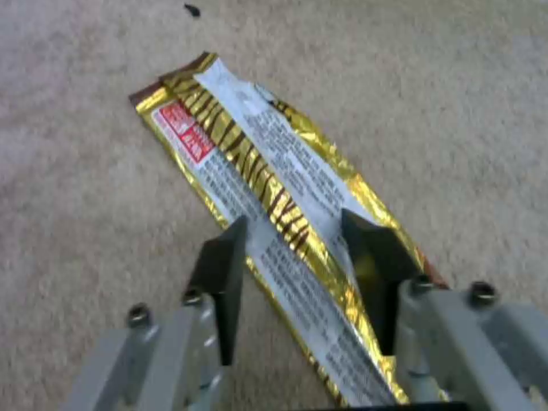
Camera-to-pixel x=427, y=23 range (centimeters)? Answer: 21.1 cm
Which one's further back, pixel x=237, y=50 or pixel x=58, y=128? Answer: pixel x=237, y=50
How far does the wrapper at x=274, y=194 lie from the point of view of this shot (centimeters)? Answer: 13.2 cm
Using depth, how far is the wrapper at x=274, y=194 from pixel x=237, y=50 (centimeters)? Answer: 7.9 cm
